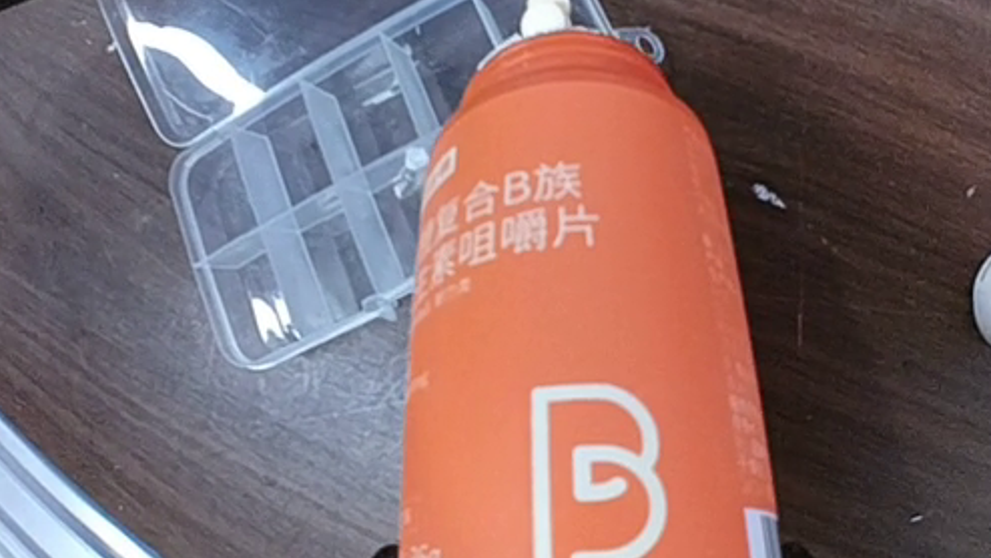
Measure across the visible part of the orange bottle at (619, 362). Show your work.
Actual size ≈ 4.6 cm
Endpoints: (410, 369), (751, 359)
Apparent size = √((751 − 410)² + (369 − 359)²) = 341 px
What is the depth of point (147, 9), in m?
0.196
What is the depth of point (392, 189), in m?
0.172
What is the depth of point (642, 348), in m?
0.078
